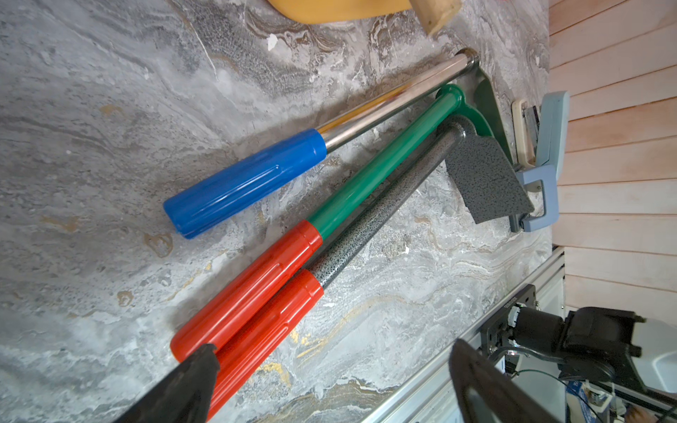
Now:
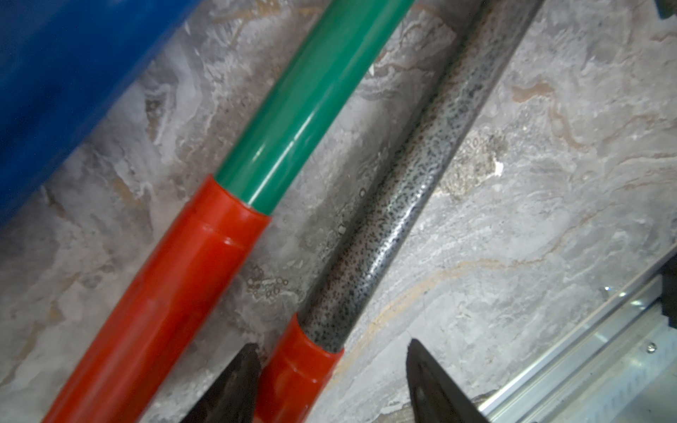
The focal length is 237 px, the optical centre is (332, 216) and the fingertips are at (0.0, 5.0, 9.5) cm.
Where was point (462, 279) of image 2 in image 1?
[387, 304]
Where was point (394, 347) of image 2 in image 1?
[350, 337]
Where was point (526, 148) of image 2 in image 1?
[418, 244]
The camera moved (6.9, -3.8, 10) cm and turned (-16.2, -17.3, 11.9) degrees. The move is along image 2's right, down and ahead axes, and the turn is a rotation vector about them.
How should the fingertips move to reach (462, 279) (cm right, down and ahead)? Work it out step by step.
Same point in image 1: (387, 304)
Lens distortion: small, but non-square pixels can throw off triangulation
Depth by eye ≈ 13.6 cm
Right of the camera ≈ 7.5 cm
Down from the camera ≈ 3.4 cm
Offset = (right, down, depth) - fingertips = (7.5, 3.4, 13.6) - (0.0, 5.0, 9.5) = (7.5, -1.6, 4.1) cm
Would the fingertips close on that exact spot? no
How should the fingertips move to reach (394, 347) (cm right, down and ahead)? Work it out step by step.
Same point in image 1: (350, 337)
Lens distortion: small
Without the rotation = (350, 337) rotated by (16.2, 17.3, -11.9) degrees = (439, 254)
Shift in y = 254 - 347 = -93 px
Pixels from centre = 254 - 216 = 38 px
Depth = (focal length * move down - pixels from centre * move ahead) / shift = (237 * (-3.8) - 38 * 10) / (-93) = (-900.6 - 380) / (-93) = -1280.6 / (-93) = 13.8 cm
Right of the camera ≈ 3.6 cm
Down from the camera ≈ 7.2 cm
Offset = (right, down, depth) - fingertips = (3.6, 7.2, 13.8) - (0.0, 5.0, 9.5) = (3.6, 2.2, 4.3) cm
Would the fingertips close on that exact spot? no
